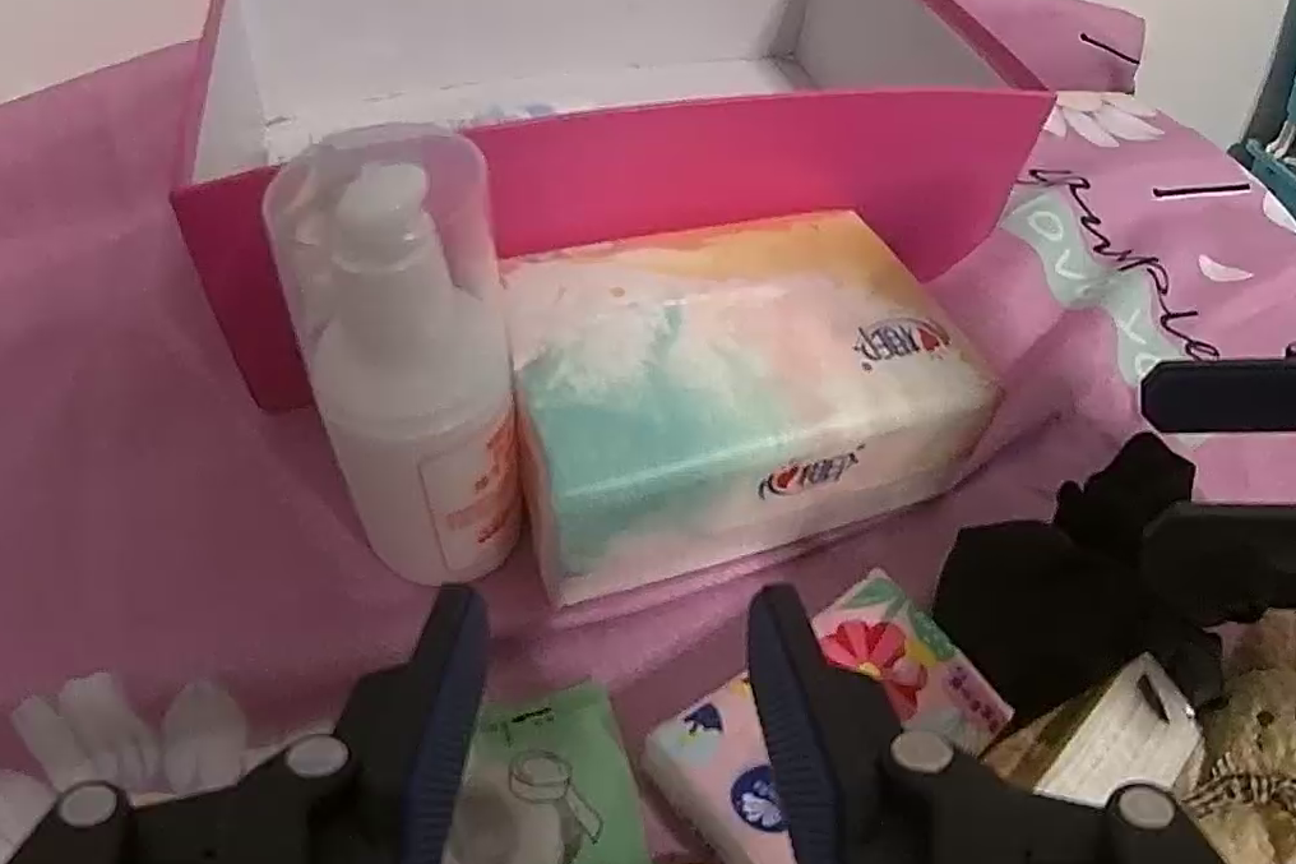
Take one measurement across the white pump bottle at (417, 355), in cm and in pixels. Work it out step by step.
Physical size ~ 4.3 cm
Opposite edges: (306, 372), (509, 342)
Size in pixels = sqrt((509 - 306)**2 + (372 - 342)**2) = 205 px
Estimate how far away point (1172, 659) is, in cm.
15.4
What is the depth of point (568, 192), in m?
0.204
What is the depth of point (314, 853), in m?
0.064
